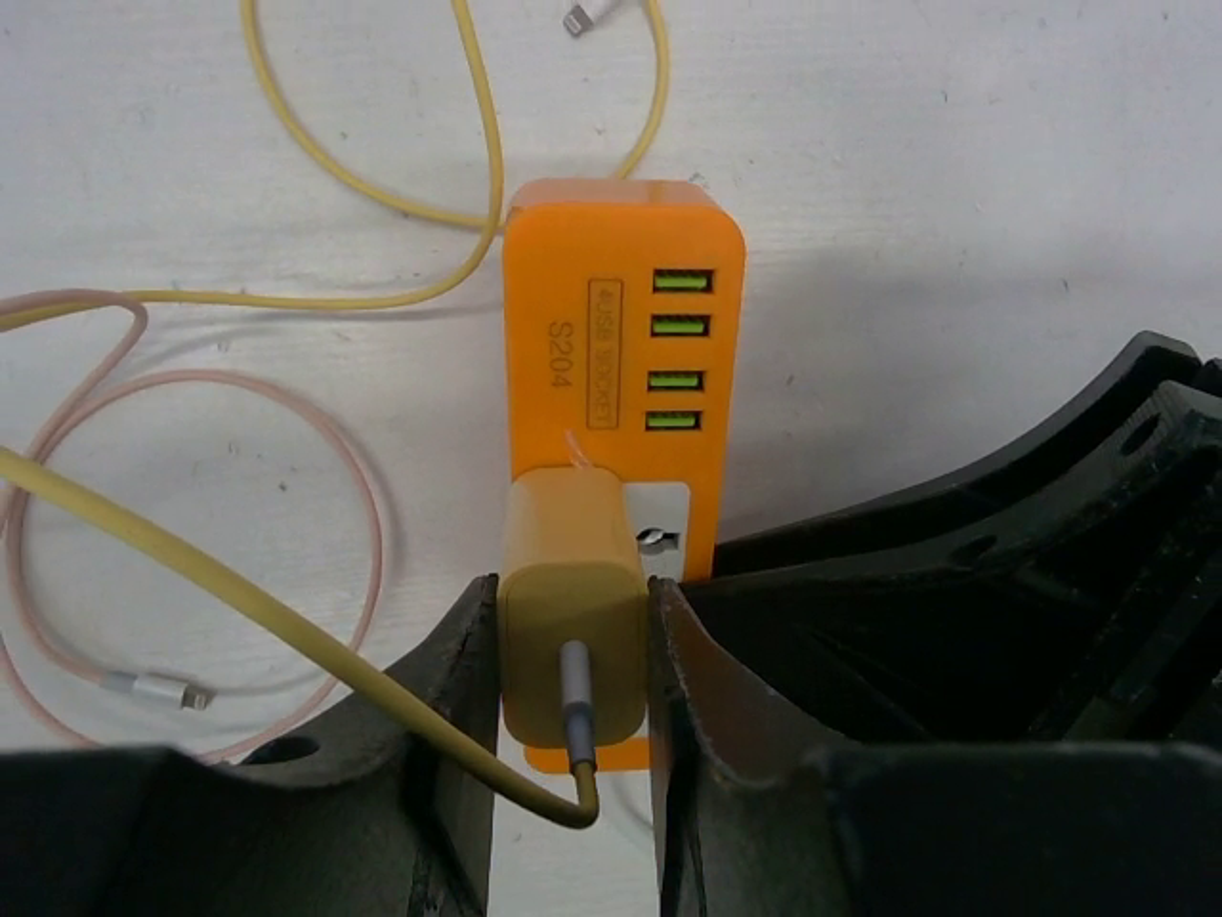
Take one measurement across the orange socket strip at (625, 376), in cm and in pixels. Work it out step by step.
Real size ≈ 4.7 cm
Edges: (508, 368), (731, 384)
Size in pixels = √((731 − 508)² + (384 − 368)²) = 224 px
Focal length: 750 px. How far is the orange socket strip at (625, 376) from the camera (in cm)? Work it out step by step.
Depth = focal length × real size / size in pixels = 750 × 4.7 / 224 = 15.7 cm
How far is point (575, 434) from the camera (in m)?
0.161
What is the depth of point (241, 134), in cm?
21.3
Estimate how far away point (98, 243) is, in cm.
21.2
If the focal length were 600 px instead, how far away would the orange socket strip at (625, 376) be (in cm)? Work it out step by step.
Depth = focal length × real size / size in pixels = 600 × 4.7 / 224 = 12.6 cm
